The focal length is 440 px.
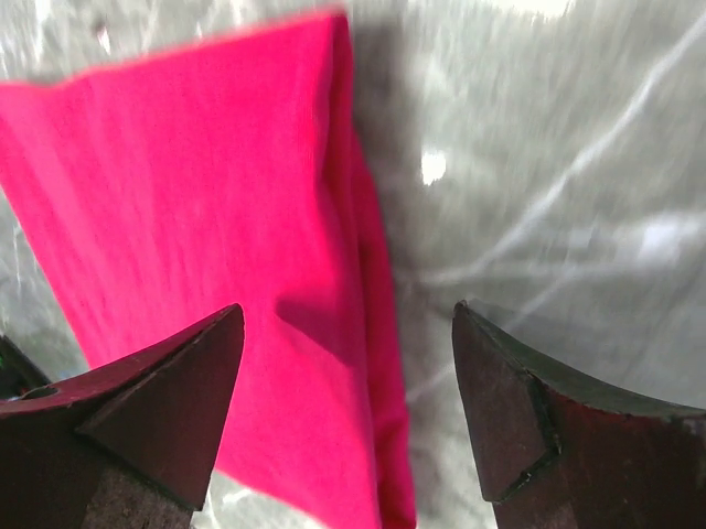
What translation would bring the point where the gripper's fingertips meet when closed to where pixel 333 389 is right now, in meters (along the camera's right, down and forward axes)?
(-0.005, 0.027, 0.005)

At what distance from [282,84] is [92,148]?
0.125m

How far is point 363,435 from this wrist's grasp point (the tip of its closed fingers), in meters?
0.045

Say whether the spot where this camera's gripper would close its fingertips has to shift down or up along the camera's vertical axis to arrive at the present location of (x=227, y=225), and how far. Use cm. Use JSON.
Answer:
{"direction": "up", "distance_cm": 3.2}

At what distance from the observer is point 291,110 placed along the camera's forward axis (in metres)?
0.121

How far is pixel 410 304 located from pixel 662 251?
80 mm

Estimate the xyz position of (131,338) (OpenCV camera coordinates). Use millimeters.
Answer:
(-131, 44, 246)

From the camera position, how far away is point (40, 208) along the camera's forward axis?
253 mm

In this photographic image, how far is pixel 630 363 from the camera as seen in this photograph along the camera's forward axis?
12.5 cm

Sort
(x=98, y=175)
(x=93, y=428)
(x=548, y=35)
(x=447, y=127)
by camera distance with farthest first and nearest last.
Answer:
(x=98, y=175) → (x=447, y=127) → (x=548, y=35) → (x=93, y=428)

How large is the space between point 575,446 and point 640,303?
0.072m

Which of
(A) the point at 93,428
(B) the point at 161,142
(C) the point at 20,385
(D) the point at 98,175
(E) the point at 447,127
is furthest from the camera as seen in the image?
(C) the point at 20,385

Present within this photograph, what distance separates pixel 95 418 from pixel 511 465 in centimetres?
7.9

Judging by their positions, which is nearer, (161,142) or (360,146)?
(360,146)

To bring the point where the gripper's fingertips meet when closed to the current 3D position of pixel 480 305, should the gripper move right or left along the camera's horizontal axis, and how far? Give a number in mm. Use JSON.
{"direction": "right", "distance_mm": 45}

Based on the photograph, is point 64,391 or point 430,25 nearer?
point 64,391

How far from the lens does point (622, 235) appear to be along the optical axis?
113mm

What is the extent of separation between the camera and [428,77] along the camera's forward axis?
12.4cm

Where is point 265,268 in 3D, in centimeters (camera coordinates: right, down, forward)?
(-3.4, 0.2, 15.3)

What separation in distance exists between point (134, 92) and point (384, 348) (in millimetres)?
137

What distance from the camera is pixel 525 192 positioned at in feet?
0.401

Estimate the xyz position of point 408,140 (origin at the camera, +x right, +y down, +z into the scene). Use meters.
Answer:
(0.015, -0.038, 0.135)

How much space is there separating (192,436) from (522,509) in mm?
76

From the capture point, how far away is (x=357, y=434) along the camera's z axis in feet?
0.514

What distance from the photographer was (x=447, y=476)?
0.186 metres

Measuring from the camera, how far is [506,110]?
116mm

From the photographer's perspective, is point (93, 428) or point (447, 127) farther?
point (447, 127)
